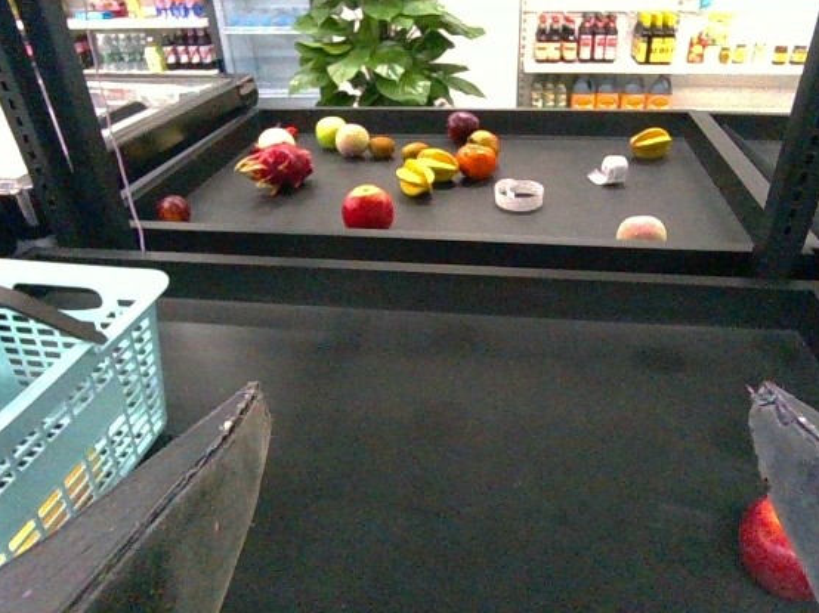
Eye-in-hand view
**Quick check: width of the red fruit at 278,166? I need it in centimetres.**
around 9 centimetres

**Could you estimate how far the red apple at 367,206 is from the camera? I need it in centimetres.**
around 105 centimetres

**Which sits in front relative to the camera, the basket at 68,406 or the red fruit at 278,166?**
the basket

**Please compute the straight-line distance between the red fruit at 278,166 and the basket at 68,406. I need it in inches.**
around 31 inches

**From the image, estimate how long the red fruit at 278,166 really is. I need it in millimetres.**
around 142 millimetres

